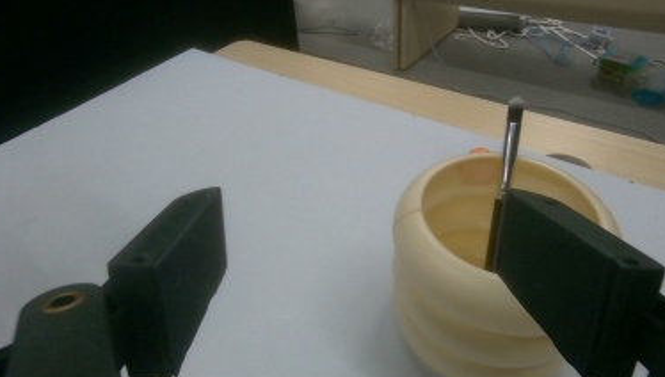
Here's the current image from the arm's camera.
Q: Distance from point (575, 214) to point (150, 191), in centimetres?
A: about 36.2 cm
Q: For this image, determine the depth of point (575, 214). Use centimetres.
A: about 8.4 cm
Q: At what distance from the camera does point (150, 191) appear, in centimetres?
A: about 36.6 cm
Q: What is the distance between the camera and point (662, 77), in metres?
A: about 1.649 m
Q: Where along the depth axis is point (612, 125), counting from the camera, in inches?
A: about 58.3 in
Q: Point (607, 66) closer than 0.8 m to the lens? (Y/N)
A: N
